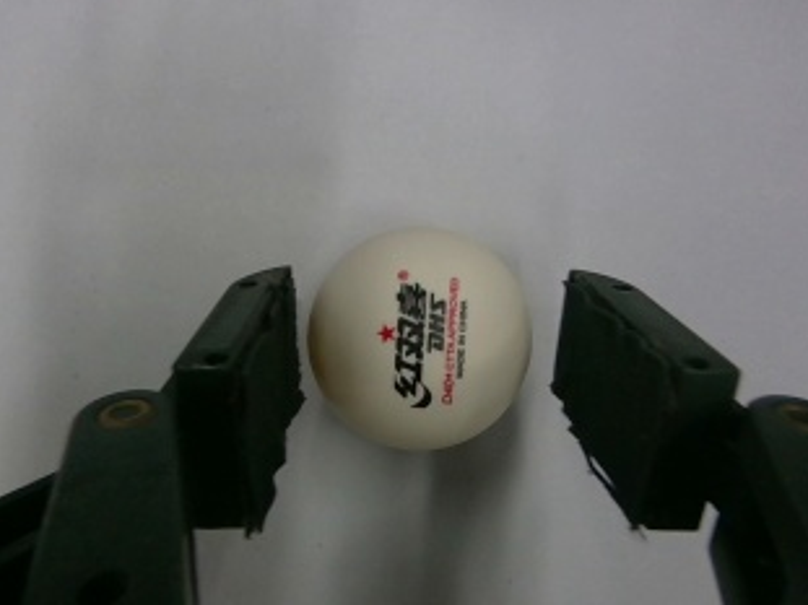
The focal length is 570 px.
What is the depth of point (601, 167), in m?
0.13
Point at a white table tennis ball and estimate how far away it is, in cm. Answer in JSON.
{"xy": [419, 315], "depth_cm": 7.7}
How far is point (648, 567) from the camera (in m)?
0.12
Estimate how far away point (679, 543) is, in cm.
12.1
